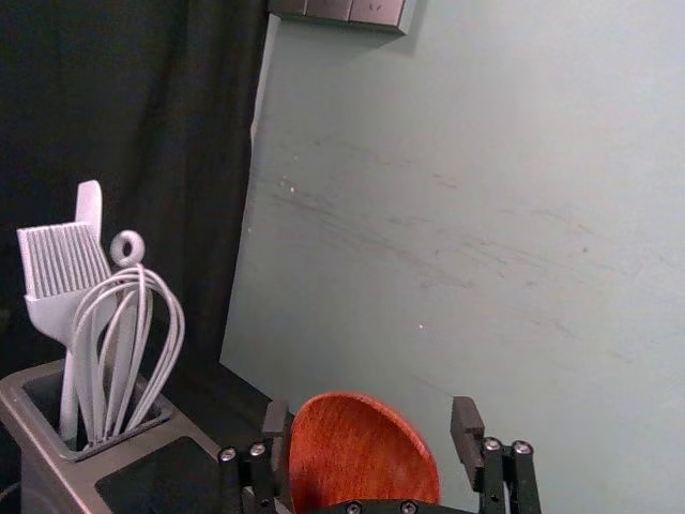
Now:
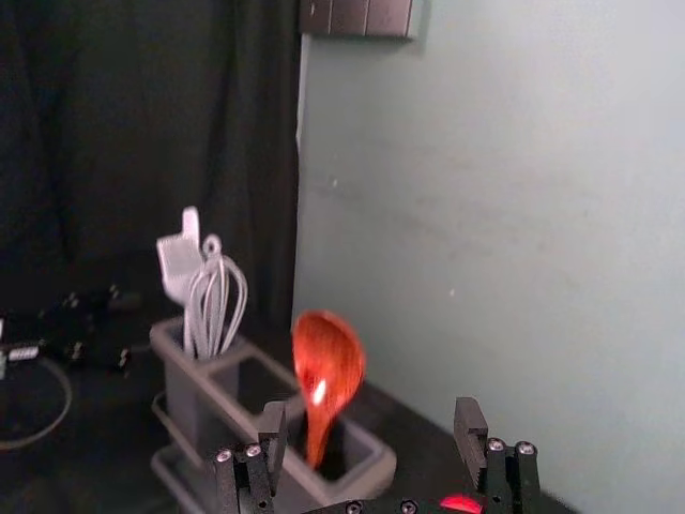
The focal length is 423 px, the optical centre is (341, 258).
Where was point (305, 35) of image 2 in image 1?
[273, 18]
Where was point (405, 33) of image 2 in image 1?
[396, 24]
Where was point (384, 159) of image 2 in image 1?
[354, 168]
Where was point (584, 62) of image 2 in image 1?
[599, 82]
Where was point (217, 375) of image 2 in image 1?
[111, 484]
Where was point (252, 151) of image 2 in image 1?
[195, 141]
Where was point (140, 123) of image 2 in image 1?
[50, 82]
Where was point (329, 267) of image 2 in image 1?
[274, 288]
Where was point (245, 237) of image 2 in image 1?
[175, 244]
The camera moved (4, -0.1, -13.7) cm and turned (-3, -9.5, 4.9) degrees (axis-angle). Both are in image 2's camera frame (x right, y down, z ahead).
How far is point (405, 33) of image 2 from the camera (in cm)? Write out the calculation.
Match in image 1: (396, 24)
Lens distortion: small
Corrected for the turn = (396, 24) rotated by (3, 9.5, -4.9) degrees = (450, -21)
Disparity in y = -21 - 33 = -54 px
Pixels from centre = -21 - 258 = -279 px
Depth = (focal length × move down - pixels from centre × move ahead) / disparity = (423 × (-0.1) - (-279) × (-13.7)) / (-54) = (-42.3 - 3822.3) / (-54) = -3864.6 / (-54) = 71.6 cm
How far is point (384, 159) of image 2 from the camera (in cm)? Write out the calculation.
Match in image 1: (354, 168)
Lens distortion: small
Corrected for the turn = (354, 168) rotated by (3, 9.5, -4.9) degrees = (417, 139)
Disparity in x = 417 - 384 = 33 px
Pixels from centre = 417 - 341 = 76 px
Depth = (focal length × move right - pixels from centre × move ahead) / disparity = (423 × 4 - 76 × (-13.7)) / 33 = (1692 - (-1041.2)) / 33 = 2733.2 / 33 = 82.8 cm
